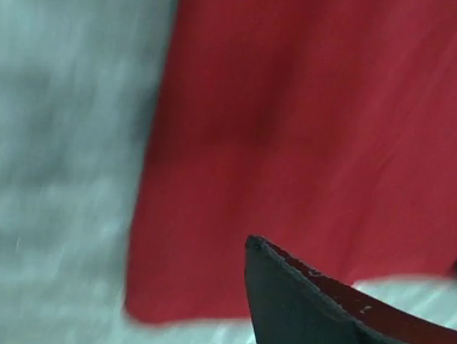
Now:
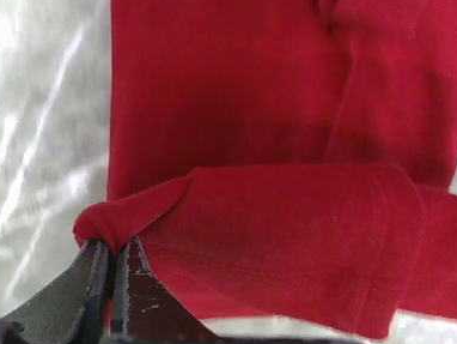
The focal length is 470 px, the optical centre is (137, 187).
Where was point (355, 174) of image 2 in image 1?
moved
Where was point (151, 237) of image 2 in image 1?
moved
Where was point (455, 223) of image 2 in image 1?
moved
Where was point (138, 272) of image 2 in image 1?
on the gripper
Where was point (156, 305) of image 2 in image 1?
on the gripper
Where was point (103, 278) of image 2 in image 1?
on the gripper
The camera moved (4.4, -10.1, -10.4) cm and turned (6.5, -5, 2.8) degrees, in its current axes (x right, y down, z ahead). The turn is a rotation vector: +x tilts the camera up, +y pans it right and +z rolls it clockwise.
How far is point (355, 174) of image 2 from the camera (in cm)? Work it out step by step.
Match in image 1: it moved, so can't triangulate
Estimated depth ≈ 17.3 cm
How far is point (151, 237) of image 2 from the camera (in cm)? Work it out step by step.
Match in image 1: it moved, so can't triangulate
Estimated depth ≈ 15.0 cm
